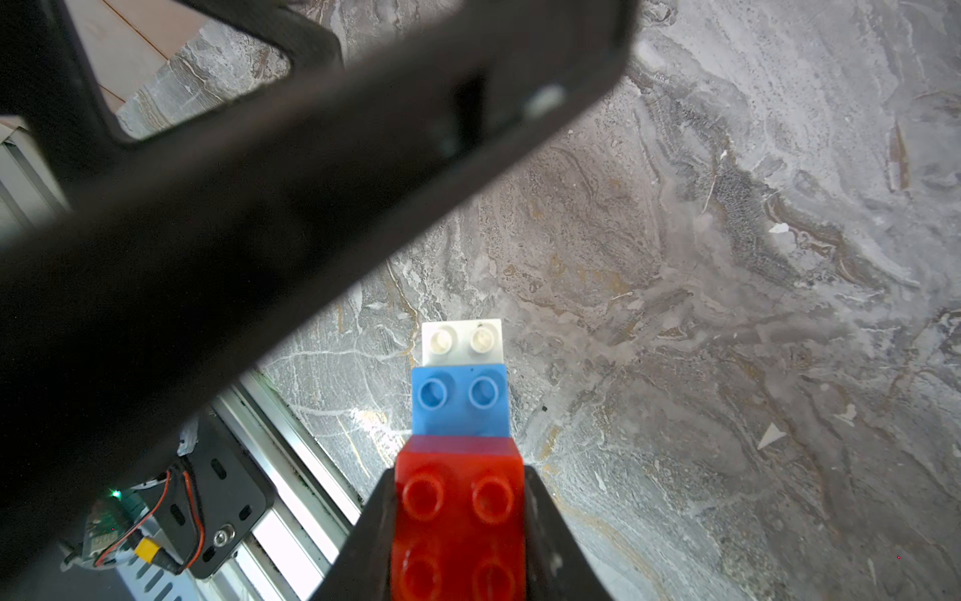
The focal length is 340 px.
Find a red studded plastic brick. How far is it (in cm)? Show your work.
Position in the image: (458, 535)
Opposite edges: (396, 518), (523, 518)
Size in the image = 523 − 396 = 127 px
Physical size ≈ 3.0 cm
Distance = focal length × physical size ÷ size in the image = 340 × 3.0 ÷ 127 = 8.0 cm
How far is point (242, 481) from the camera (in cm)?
24.2
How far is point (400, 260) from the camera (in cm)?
26.4
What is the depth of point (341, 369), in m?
0.254
